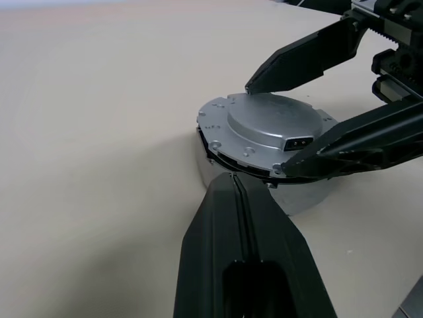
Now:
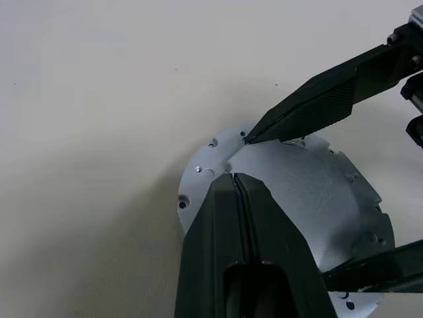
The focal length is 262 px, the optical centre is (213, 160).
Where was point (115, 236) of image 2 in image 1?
[160, 156]
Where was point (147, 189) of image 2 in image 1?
[189, 138]
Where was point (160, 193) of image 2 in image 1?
[196, 141]
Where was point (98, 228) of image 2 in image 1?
[151, 151]
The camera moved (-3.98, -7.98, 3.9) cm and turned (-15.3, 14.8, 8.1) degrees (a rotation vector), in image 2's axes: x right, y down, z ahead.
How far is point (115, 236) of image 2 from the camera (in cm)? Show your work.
Match in image 1: (160, 156)
Lens distortion: small
Without the rotation = (160, 156) rotated by (15.3, -14.8, -8.1) degrees = (75, 94)
Disparity in y = 94 - 236 = -142 px
Pixels from centre = 94 - 160 = -66 px
Depth = (focal length * move down - pixels from centre * move ahead) / disparity = (262 * (-7.98) - (-66) * 3.9) / (-142) = (-2090.76 - (-257.4)) / (-142) = -1833.36 / (-142) = 12.9 cm
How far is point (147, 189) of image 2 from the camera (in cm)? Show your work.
Match in image 1: (189, 138)
Lens distortion: small
Without the rotation = (189, 138) rotated by (15.3, -14.8, -8.1) degrees = (105, 69)
Disparity in y = 69 - 189 = -120 px
Pixels from centre = 69 - 160 = -91 px
Depth = (focal length * move down - pixels from centre * move ahead) / disparity = (262 * (-7.98) - (-91) * 3.9) / (-120) = (-2090.76 - (-354.9)) / (-120) = -1735.86 / (-120) = 14.5 cm
